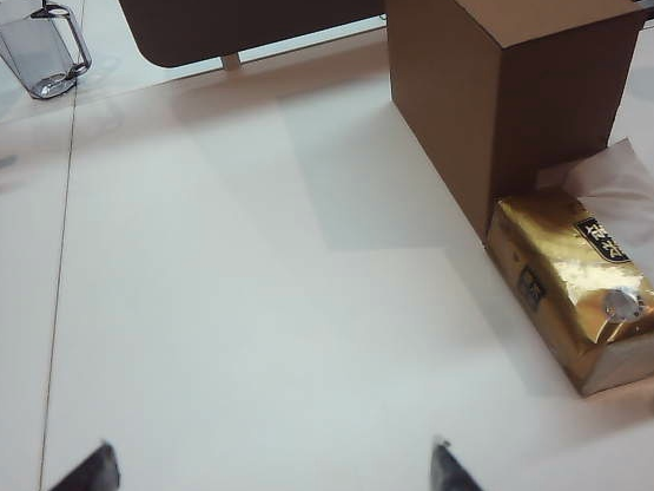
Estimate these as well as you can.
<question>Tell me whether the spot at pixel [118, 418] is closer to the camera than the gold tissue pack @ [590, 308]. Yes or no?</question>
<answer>no</answer>
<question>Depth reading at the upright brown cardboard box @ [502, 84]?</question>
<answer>32.9 cm</answer>
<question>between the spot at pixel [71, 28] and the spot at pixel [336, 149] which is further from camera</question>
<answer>the spot at pixel [71, 28]</answer>
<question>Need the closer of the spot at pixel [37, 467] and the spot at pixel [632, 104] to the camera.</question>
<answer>the spot at pixel [37, 467]</answer>
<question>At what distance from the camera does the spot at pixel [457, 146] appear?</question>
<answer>43.2 cm</answer>
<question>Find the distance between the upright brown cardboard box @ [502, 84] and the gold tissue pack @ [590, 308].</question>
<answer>14.5 cm</answer>
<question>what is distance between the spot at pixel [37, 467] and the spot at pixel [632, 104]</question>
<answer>60.4 cm</answer>
